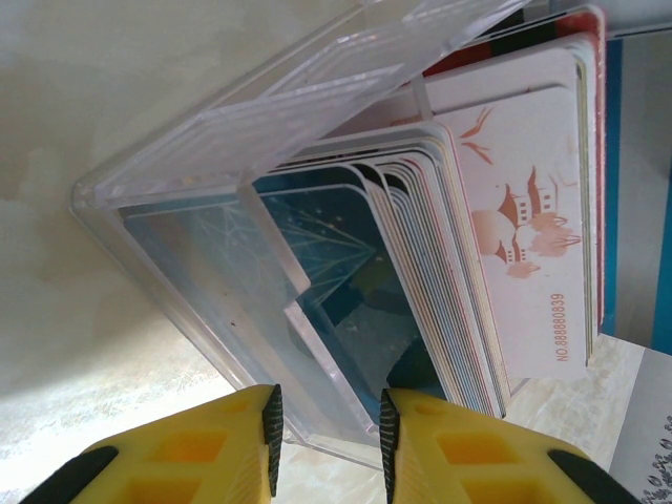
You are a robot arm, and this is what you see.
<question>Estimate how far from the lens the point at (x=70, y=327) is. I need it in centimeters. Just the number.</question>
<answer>9.0</answer>
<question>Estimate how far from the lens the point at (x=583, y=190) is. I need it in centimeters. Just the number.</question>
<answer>8.0</answer>
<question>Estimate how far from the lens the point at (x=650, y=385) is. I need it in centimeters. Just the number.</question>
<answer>52.1</answer>
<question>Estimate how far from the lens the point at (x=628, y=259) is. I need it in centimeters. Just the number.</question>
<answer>11.1</answer>
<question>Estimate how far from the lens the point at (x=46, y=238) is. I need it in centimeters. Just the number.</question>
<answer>8.3</answer>
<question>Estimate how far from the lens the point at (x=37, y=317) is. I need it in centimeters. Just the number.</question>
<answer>8.6</answer>
